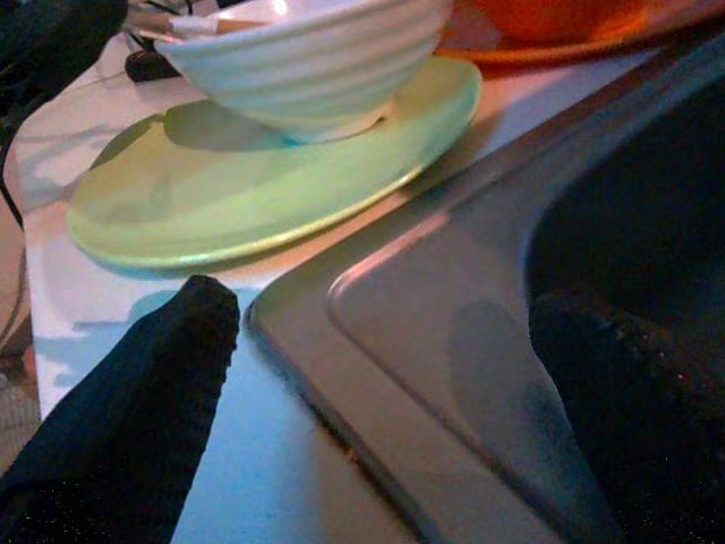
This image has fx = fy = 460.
Q1. In the actual world, point (495,468) is how far from point (62,402)? [millimeters]
A1. 80

Q2. How far off is point (495,468) from whoever took this picture? [millimeters]
A2. 94

Q3. Am I right that point (493,261) is closer to the camera than point (143,404), or not?
A3. no

